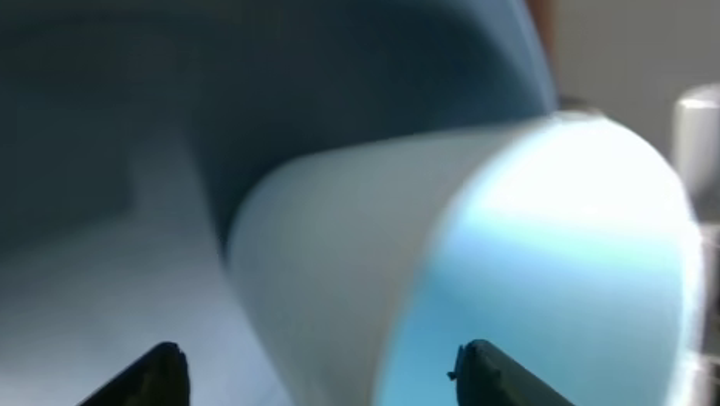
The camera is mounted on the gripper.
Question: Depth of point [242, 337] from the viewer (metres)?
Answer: 0.142 metres

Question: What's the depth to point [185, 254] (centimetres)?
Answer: 13.2 centimetres

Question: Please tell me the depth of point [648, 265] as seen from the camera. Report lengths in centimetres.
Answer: 10.1 centimetres

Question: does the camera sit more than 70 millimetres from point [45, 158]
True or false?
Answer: true

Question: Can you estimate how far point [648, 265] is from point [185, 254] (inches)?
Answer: 4.2 inches

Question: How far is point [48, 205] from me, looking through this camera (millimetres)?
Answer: 113 millimetres

